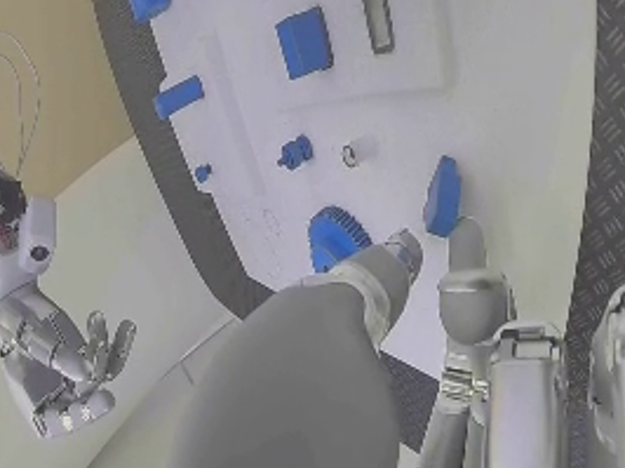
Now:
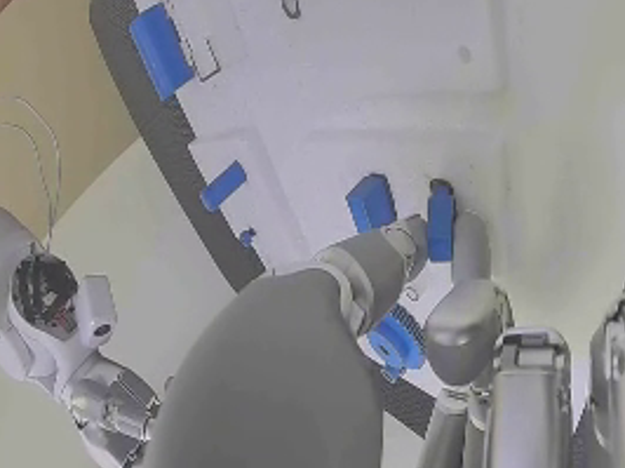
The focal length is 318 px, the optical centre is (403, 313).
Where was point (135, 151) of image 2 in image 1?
[126, 147]
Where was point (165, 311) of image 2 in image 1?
[143, 315]
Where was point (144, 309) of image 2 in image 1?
[122, 310]
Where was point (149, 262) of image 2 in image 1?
[130, 262]
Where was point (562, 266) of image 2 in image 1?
[514, 53]
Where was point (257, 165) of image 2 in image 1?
[213, 72]
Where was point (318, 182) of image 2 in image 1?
[265, 67]
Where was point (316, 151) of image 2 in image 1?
[262, 26]
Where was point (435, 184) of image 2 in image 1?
out of view
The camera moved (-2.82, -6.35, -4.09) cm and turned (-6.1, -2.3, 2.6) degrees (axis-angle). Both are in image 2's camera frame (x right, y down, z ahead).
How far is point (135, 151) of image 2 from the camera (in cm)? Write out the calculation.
Same point in image 1: (126, 147)
Lens distortion: too large to triangulate
Estimated depth ≈ 106.8 cm
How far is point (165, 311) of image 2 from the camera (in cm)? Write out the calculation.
Same point in image 1: (143, 315)
Lens distortion: too large to triangulate
Estimated depth ≈ 134.6 cm
